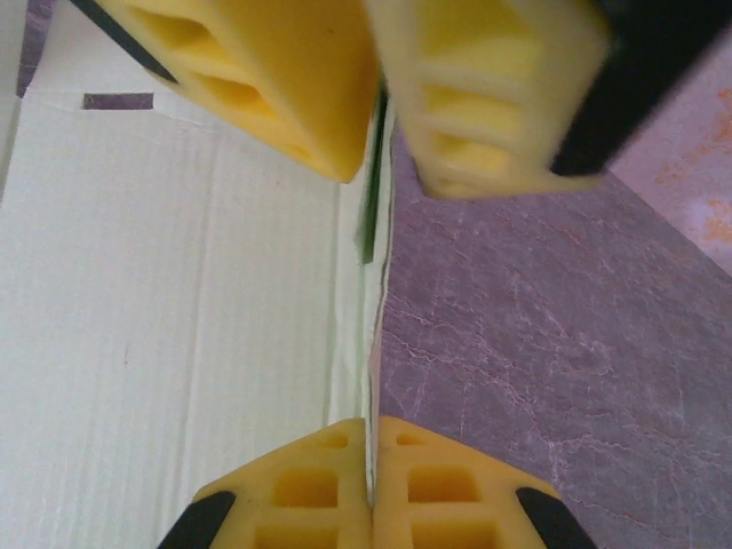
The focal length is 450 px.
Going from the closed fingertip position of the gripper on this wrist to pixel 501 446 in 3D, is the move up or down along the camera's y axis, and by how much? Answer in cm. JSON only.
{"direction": "down", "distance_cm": 4.7}

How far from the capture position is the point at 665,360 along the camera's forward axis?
301mm

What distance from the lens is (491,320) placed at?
24.5 cm

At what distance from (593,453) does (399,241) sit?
0.150 meters

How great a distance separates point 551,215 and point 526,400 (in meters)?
0.156

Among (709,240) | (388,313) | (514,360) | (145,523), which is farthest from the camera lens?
(709,240)

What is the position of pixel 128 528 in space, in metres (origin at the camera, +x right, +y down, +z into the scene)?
(-0.064, 0.068, 0.117)

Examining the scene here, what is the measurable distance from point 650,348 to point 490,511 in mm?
298

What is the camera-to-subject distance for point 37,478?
0.118 m

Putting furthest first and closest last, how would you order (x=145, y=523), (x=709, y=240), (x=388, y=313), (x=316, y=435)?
(x=709, y=240) → (x=388, y=313) → (x=145, y=523) → (x=316, y=435)

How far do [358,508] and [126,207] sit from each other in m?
0.120

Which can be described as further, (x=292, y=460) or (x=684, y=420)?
(x=684, y=420)

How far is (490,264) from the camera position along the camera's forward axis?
26.8cm

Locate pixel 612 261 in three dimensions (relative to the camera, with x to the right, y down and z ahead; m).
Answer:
(0.182, -0.007, 0.335)

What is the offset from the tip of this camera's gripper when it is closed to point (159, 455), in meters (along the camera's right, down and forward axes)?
(-0.059, 0.016, 0.030)

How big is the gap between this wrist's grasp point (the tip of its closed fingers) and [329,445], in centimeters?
1.7

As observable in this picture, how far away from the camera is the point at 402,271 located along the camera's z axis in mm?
234

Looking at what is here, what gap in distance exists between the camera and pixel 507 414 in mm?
218

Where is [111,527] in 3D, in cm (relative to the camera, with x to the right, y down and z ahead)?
(-6.8, 6.8, 11.7)

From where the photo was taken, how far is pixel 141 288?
134 millimetres

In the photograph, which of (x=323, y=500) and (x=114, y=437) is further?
(x=114, y=437)

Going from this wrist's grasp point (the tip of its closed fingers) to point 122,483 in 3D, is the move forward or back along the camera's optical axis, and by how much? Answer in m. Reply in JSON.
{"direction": "forward", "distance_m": 0.027}

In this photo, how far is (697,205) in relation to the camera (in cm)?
39.7

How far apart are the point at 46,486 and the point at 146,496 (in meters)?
0.026

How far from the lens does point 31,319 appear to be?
0.131 m

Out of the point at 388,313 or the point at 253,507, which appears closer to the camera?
the point at 253,507

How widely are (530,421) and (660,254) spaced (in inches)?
9.57
